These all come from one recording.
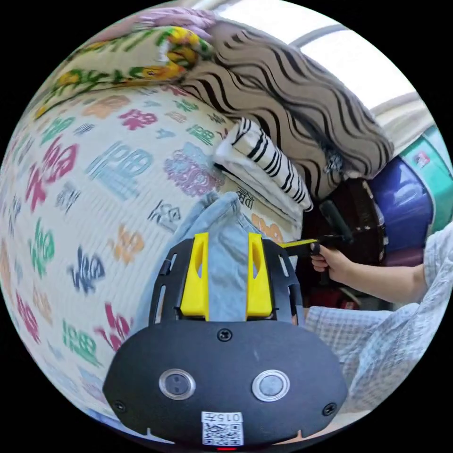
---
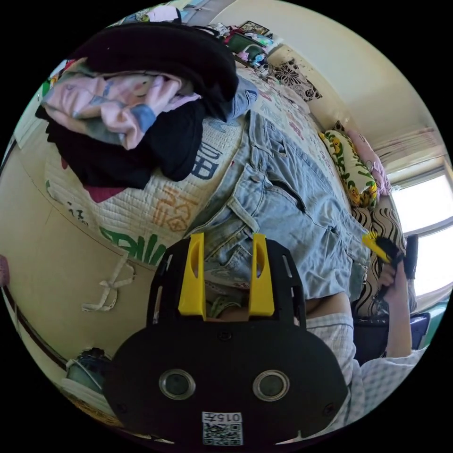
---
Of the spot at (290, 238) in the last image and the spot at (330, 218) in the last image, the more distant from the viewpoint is the spot at (330, 218) in the last image.
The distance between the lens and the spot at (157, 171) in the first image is 270 millimeters.
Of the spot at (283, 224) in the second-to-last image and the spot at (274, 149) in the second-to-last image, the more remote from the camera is the spot at (283, 224) in the second-to-last image.
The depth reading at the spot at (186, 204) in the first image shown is 290 millimeters.
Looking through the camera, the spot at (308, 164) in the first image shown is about 554 millimeters away.
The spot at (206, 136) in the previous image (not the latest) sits 391 millimeters from the camera.
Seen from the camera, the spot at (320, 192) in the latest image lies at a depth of 391 millimeters.
